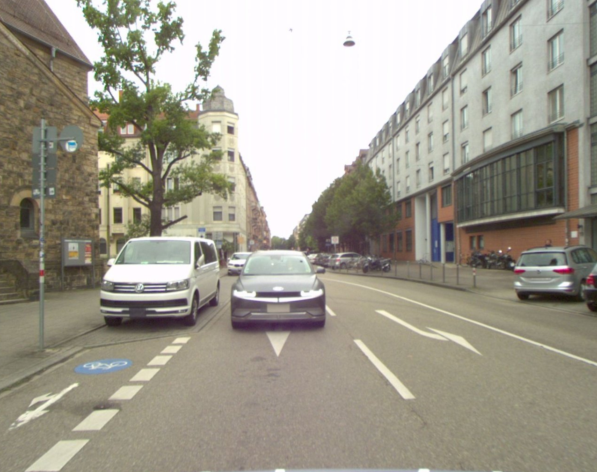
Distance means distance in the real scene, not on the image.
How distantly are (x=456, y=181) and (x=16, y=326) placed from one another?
32957 millimetres

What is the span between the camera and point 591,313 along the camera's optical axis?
35.6 ft

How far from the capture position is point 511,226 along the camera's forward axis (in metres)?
27.1

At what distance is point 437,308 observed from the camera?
501 inches

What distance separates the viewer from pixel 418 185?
148 feet

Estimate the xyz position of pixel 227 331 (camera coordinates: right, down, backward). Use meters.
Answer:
(-1.56, 2.05, -9.00)

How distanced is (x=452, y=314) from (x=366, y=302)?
10.9ft

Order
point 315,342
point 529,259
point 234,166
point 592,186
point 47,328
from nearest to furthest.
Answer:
point 315,342
point 47,328
point 529,259
point 592,186
point 234,166

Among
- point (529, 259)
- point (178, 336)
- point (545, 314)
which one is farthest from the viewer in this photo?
point (529, 259)

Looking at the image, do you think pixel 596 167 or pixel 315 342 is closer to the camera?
pixel 315 342

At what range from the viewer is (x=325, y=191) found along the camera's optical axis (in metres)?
74.0

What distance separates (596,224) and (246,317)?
19747 millimetres

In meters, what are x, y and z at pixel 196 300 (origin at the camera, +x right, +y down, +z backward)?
(-2.23, 1.41, -9.04)

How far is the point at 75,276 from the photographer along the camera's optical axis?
15792 millimetres

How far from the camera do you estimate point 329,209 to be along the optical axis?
6179 cm

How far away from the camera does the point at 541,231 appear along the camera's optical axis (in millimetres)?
24063

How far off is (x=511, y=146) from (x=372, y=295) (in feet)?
46.7

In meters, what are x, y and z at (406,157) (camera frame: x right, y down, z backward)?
(11.99, -8.69, -48.96)

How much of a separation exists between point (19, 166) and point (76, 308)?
5.91 metres

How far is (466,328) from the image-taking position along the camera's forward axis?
9.35 meters

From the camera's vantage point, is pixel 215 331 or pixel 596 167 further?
pixel 596 167

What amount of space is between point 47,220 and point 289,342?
1184 cm

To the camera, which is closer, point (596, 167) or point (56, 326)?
point (56, 326)
